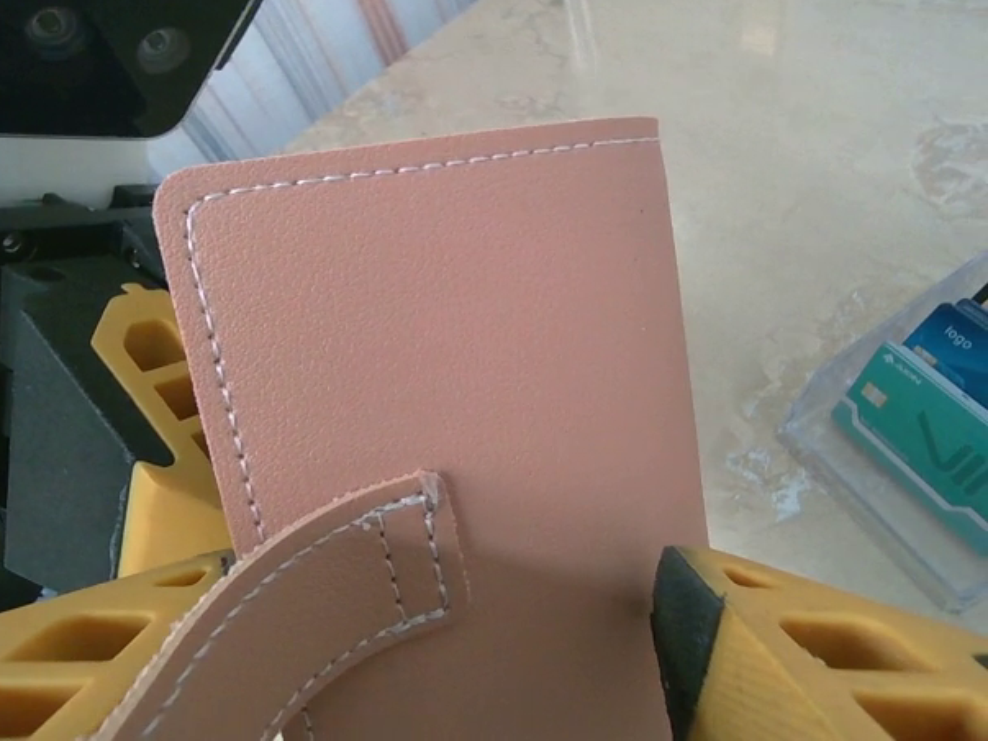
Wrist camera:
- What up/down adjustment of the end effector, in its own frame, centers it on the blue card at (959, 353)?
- 5.8cm down
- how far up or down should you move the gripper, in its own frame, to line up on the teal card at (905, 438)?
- 9.8cm down
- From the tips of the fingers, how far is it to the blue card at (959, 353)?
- 29.0cm
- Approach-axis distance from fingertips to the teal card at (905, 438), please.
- 17.5cm
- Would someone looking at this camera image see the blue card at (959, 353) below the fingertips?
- no
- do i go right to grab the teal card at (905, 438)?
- yes
